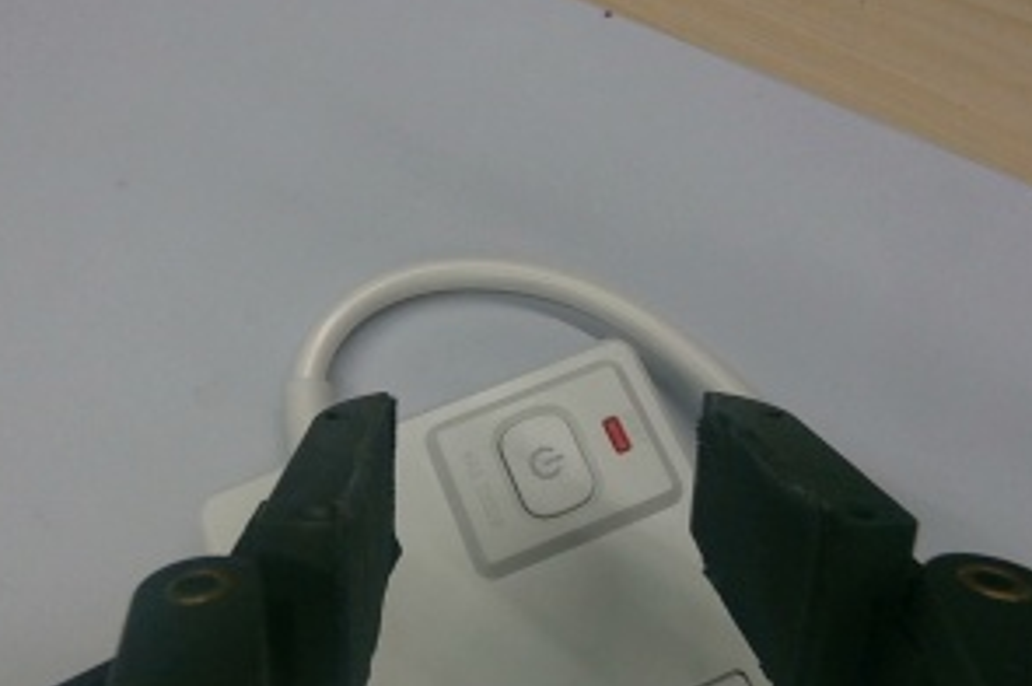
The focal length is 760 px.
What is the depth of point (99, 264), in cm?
18.3
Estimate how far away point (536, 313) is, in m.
0.172
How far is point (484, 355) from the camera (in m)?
0.169
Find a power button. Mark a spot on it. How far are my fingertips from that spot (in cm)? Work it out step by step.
Where the fingertips would meet: pixel (538, 453), depth ≈ 11.2 cm
Power button: pixel (543, 460), depth ≈ 13.3 cm
Forward = object depth − fingertip depth = 13.3 − 11.2 = 2.1 cm
Right of the fingertips ≈ 0.3 cm
Down from the fingertips ≈ 0.2 cm
Straight-line distance = √(forward² + right² + down²) = √(2.1² + 0.3² + 0.2²) = 2.1 cm
